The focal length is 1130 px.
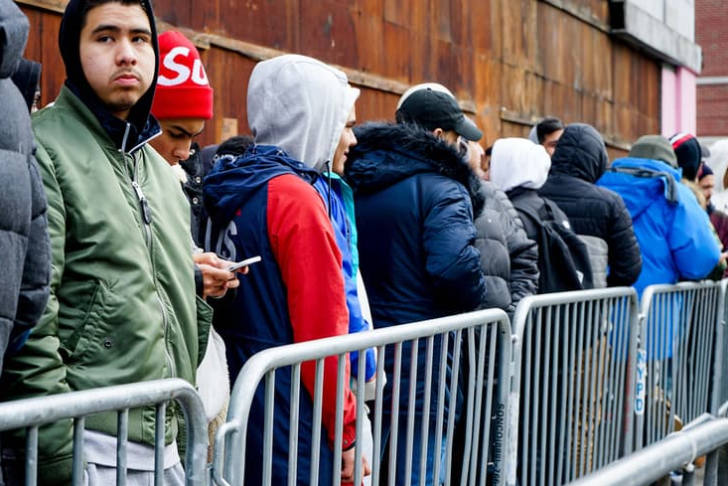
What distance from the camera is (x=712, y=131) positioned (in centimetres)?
4771

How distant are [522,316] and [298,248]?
1.40m

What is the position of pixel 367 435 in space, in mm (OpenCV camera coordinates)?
(12, 583, 3403)

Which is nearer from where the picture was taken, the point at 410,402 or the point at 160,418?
the point at 160,418

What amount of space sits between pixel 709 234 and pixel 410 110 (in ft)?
8.15

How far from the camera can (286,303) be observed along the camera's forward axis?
3411 mm

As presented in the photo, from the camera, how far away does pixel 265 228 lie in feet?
11.2

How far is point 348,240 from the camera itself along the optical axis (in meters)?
3.81

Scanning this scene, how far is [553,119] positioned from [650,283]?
7.33 feet

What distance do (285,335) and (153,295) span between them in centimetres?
73

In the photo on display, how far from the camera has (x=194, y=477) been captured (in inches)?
103

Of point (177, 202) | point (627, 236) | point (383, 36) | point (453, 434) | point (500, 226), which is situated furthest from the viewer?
point (383, 36)

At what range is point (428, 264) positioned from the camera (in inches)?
170

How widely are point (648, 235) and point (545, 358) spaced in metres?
2.56

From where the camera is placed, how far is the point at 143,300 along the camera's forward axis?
2717 mm

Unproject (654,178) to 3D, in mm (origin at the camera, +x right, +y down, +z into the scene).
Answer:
(1763, -392, 6846)

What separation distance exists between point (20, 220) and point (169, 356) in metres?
0.67

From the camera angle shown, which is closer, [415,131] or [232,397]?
[232,397]

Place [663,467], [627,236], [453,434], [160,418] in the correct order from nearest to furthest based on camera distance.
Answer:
[663,467]
[160,418]
[453,434]
[627,236]

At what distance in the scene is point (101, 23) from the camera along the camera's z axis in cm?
297

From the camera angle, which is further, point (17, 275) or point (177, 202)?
point (177, 202)

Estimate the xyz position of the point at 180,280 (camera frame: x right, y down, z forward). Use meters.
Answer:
(-0.47, 0.10, 2.90)

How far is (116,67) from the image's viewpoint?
9.58 feet
